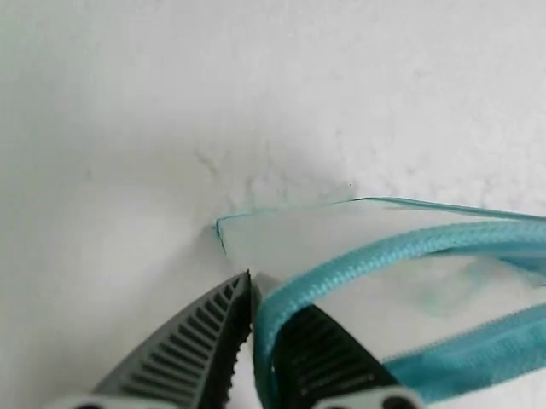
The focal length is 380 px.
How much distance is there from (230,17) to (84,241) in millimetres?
221

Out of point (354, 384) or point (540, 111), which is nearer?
point (354, 384)

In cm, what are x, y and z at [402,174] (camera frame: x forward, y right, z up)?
(31.0, 10.4, 2.4)

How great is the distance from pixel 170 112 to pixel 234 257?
133mm

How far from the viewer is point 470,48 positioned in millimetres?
330

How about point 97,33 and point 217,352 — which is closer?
point 217,352

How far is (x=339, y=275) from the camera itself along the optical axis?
10.2 cm

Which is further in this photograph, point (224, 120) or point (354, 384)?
point (224, 120)

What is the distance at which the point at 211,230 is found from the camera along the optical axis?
0.30 m

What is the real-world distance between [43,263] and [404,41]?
13.42 inches

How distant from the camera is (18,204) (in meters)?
0.30

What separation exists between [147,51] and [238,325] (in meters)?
0.28

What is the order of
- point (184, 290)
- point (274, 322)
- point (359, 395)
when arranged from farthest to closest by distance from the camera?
point (184, 290)
point (274, 322)
point (359, 395)

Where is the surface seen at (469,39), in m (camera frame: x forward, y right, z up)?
(0.331, 0.169, 0.142)

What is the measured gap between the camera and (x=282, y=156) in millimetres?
309

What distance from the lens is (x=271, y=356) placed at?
0.10m

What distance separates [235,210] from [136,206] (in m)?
0.08

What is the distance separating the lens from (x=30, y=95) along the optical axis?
1.035 feet

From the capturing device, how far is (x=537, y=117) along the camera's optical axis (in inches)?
12.65

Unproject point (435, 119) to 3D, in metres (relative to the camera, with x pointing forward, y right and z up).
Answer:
(0.318, 0.134, 0.070)

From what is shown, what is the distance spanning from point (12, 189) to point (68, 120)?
0.07m

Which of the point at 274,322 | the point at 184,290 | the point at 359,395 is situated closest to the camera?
the point at 359,395

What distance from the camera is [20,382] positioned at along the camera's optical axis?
273mm
